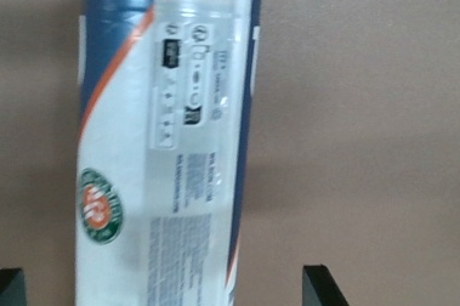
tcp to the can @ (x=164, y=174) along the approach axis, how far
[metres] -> 0.008 metres
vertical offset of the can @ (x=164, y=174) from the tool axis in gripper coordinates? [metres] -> up 0.034 metres
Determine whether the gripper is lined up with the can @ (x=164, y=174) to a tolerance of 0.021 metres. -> no
